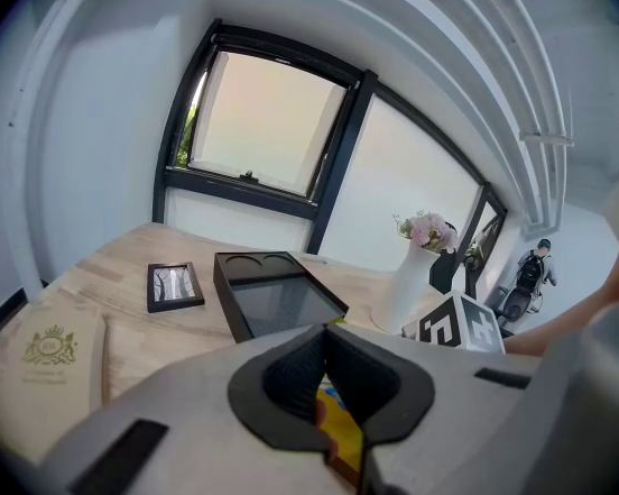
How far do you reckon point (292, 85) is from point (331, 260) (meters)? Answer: 1.023 m.
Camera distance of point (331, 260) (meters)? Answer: 0.754 m.
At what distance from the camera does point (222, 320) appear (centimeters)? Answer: 29.8 cm.
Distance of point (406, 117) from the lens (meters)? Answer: 0.876 m.
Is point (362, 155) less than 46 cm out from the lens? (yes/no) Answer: No.
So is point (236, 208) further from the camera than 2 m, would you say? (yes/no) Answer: No.
